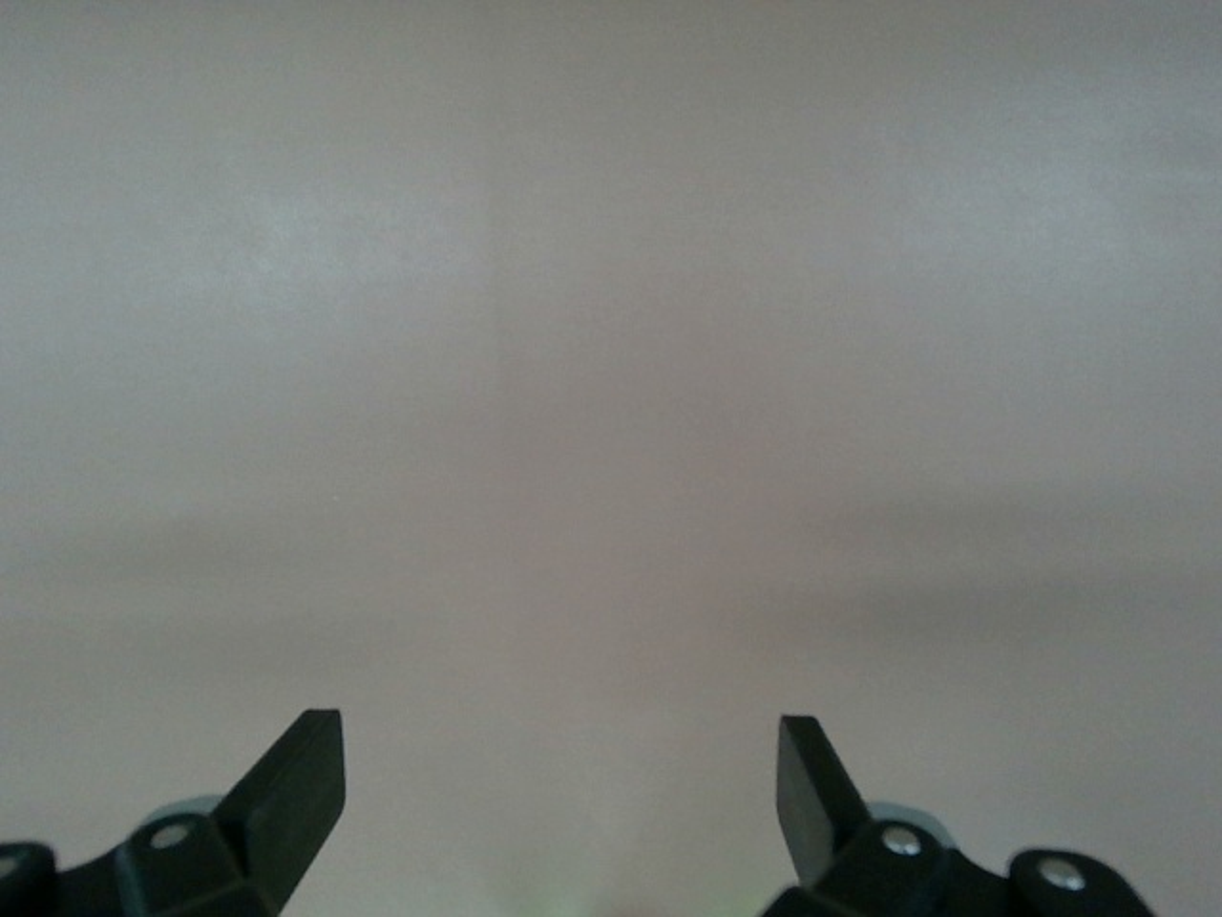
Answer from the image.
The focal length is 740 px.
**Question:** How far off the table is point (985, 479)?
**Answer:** 0.0 cm.

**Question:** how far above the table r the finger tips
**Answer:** 42.3 cm.

